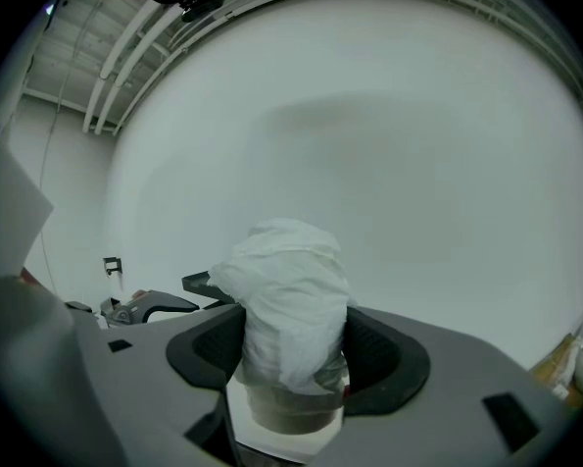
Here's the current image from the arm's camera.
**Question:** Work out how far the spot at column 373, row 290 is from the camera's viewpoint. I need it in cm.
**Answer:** About 20.7 centimetres from the camera.

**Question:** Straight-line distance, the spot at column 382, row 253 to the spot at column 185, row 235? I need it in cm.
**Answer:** That's roughly 43.7 centimetres.

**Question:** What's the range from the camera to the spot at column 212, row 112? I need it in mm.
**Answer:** The depth is 322 millimetres.

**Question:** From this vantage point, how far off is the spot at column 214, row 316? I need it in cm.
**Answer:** Depth: 7.8 centimetres.

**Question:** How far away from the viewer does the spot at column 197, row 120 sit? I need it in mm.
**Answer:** I'd estimate 344 millimetres.

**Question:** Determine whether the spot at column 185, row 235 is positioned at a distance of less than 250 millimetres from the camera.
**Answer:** no

